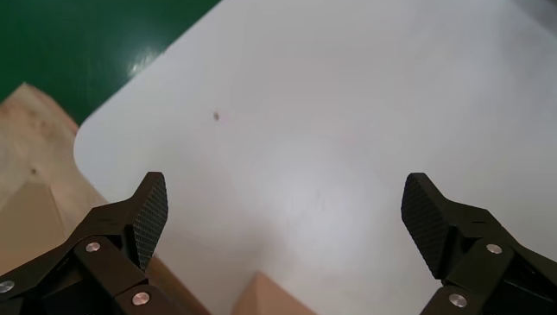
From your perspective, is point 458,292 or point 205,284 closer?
point 458,292

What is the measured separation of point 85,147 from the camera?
1.322 ft

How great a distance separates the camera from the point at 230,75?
42.7cm

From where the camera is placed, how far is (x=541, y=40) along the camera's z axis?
0.47 m

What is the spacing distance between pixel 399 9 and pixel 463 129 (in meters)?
0.16

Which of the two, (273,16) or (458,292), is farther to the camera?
(273,16)

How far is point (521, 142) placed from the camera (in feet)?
1.48

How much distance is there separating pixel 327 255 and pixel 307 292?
0.05 meters

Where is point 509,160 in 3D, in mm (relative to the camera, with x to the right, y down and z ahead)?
(269, 4, 448)

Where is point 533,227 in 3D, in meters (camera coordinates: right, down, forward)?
(0.294, 0.081, 0.441)

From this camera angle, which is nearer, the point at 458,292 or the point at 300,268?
the point at 458,292

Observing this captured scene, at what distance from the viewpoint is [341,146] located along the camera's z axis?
0.43 meters

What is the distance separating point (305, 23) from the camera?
43.9cm

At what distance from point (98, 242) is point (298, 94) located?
1.147ft

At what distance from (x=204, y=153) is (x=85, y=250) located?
31.9cm

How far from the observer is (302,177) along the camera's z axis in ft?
1.39

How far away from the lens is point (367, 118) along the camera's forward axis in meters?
0.44

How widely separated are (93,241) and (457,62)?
45.9cm

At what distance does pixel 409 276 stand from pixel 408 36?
277 mm

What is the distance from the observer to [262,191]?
16.44 inches

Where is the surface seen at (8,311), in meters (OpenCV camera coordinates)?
(-0.060, 0.034, 0.080)
